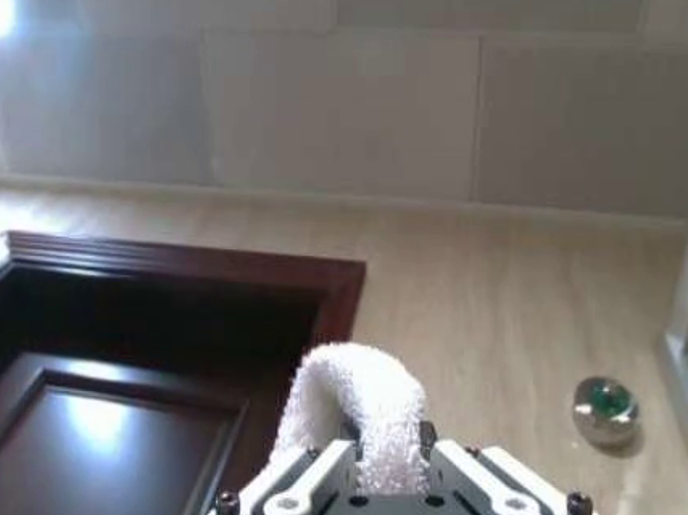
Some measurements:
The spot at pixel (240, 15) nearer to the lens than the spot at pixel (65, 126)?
yep
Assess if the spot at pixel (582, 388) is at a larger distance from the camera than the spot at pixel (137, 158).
nope
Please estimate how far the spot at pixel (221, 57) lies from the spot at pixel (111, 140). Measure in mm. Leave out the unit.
356
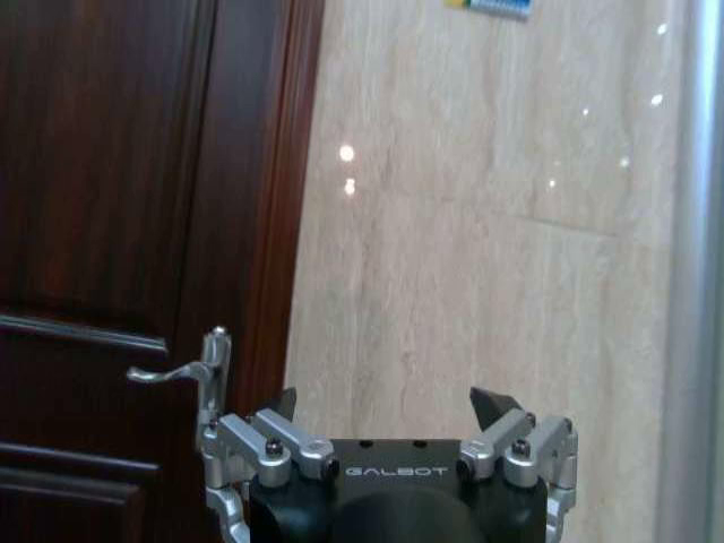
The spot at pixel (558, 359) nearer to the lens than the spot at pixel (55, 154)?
yep
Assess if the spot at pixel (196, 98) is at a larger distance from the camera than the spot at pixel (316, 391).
yep
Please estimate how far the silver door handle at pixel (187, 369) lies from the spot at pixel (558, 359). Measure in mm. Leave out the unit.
503
